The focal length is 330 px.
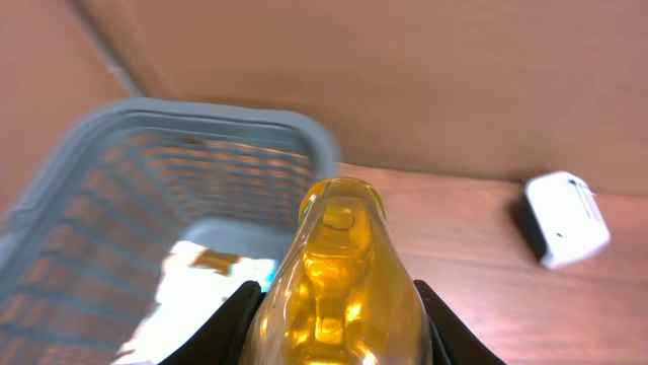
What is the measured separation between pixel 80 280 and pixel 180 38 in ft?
1.171

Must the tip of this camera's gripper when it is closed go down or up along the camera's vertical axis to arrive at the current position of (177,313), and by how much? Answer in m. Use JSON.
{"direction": "down", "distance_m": 0.142}

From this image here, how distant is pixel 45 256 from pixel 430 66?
50.1 centimetres

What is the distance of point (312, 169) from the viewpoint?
0.353 m

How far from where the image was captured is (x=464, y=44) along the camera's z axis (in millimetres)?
408

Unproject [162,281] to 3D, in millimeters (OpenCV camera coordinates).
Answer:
(-254, 152, 510)

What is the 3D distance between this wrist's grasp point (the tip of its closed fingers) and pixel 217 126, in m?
0.319

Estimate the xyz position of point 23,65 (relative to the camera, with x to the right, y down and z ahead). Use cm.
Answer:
(-44.0, -17.2, 47.5)

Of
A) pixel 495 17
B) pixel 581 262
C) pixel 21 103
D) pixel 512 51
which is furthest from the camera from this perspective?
pixel 581 262

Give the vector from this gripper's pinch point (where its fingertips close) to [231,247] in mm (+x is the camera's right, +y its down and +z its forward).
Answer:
(-157, 75, 459)

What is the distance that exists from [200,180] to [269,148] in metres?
0.155

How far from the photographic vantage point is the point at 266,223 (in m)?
0.553

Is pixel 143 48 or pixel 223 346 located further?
pixel 143 48

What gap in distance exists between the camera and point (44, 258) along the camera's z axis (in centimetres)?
33.2

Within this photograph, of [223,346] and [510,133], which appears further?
[510,133]

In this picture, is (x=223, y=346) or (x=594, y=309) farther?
(x=594, y=309)

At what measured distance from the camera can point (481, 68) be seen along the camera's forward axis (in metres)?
0.432

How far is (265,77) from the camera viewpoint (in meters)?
0.522

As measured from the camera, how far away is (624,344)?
471 millimetres

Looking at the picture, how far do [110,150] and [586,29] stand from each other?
22.42 inches

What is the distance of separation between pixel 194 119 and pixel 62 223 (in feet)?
0.587

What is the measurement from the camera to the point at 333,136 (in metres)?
0.607

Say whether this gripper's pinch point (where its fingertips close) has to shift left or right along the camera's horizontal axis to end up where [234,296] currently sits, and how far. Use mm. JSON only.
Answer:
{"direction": "left", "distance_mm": 21}

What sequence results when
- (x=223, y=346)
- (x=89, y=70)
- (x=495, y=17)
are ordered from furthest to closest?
1. (x=89, y=70)
2. (x=495, y=17)
3. (x=223, y=346)

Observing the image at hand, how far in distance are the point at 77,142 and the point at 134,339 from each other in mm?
282

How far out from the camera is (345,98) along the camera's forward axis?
1.724 ft

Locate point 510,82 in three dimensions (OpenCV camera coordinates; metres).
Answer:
(0.251, -0.136, 0.441)
